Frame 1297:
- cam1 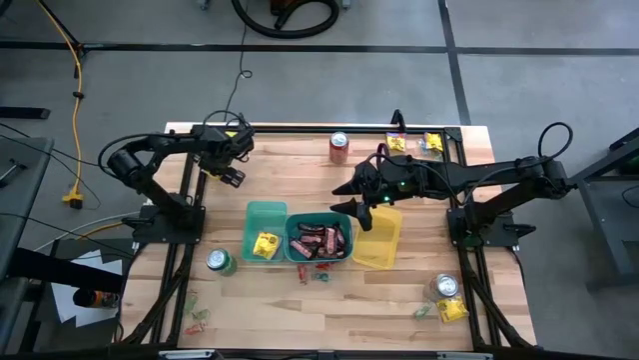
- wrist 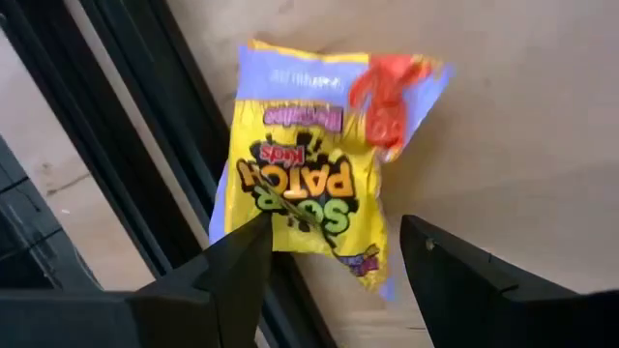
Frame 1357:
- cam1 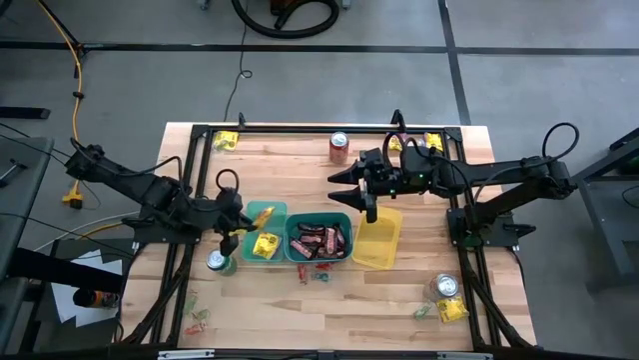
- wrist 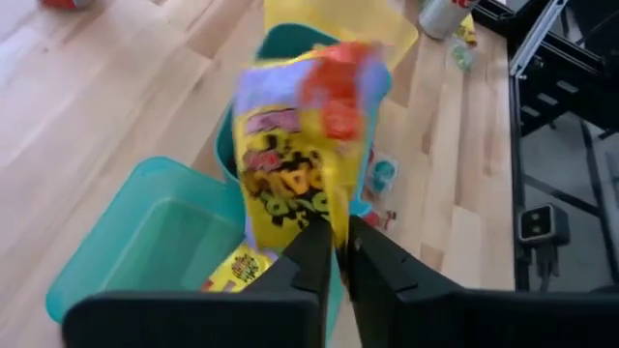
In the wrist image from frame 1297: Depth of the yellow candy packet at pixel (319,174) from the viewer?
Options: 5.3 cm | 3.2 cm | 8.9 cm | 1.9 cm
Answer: 8.9 cm
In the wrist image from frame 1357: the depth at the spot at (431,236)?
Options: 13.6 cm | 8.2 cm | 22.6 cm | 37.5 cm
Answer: 37.5 cm
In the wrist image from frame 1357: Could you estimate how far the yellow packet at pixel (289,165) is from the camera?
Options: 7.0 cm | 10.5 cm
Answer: 10.5 cm
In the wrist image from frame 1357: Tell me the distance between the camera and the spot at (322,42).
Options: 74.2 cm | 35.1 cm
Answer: 35.1 cm
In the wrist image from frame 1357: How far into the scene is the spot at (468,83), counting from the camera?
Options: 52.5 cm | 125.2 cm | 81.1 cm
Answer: 52.5 cm
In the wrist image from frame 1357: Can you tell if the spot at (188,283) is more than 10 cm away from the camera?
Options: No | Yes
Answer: Yes
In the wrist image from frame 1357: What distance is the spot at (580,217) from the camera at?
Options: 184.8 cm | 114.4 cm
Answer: 184.8 cm
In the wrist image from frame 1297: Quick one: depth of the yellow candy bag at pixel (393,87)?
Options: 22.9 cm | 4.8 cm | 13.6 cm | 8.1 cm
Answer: 8.1 cm
